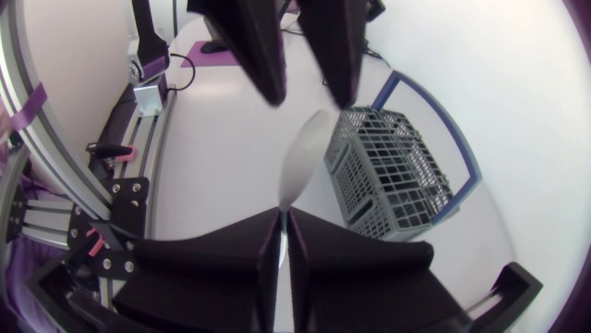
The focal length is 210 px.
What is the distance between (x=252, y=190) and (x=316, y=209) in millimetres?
111

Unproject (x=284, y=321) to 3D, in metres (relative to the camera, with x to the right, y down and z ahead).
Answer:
(-0.003, 0.221, 0.217)

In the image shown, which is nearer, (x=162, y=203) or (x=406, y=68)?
(x=162, y=203)

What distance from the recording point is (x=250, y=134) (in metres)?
0.426

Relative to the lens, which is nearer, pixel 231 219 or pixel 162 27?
pixel 231 219

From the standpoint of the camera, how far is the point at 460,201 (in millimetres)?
193

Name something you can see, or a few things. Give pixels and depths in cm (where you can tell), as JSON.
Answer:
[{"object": "white spoon", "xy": [300, 161]}, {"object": "basket", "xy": [392, 180], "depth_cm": 25.9}]

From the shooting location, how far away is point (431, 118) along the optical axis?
0.633m

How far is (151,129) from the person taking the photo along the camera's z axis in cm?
34.5

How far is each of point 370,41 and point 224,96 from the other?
3.087ft

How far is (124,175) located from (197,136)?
171 mm

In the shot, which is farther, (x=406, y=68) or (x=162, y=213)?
(x=406, y=68)

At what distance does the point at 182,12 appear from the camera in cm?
193.5

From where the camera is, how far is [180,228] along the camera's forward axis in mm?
276

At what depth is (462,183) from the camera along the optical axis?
1.457ft

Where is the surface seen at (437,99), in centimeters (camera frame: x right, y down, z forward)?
(59.7, -22.4, 65.8)

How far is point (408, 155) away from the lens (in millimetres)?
286

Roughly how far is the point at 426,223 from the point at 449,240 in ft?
0.758
